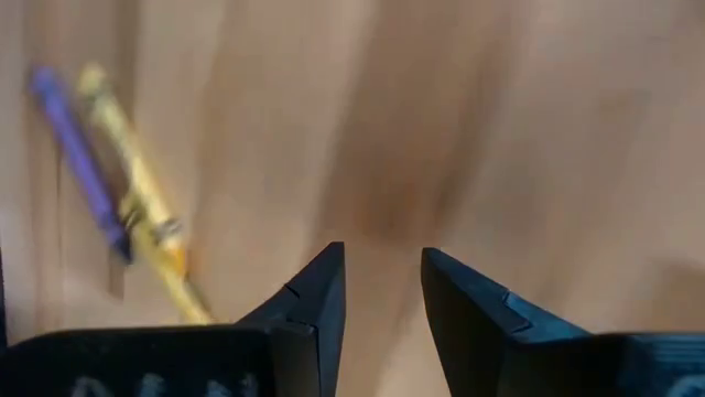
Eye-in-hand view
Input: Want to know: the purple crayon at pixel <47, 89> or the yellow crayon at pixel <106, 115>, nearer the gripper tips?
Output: the yellow crayon
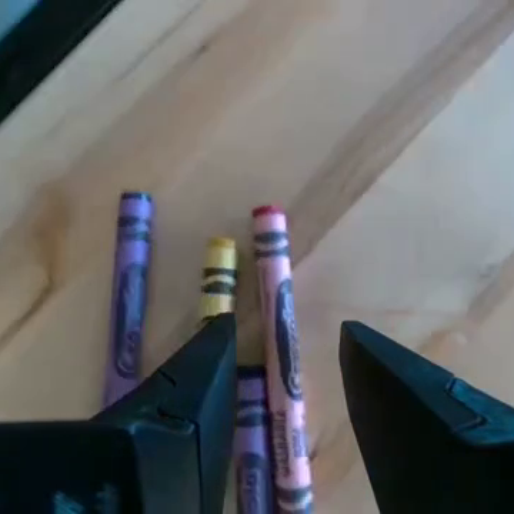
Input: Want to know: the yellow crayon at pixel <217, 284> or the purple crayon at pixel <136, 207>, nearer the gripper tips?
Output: the yellow crayon
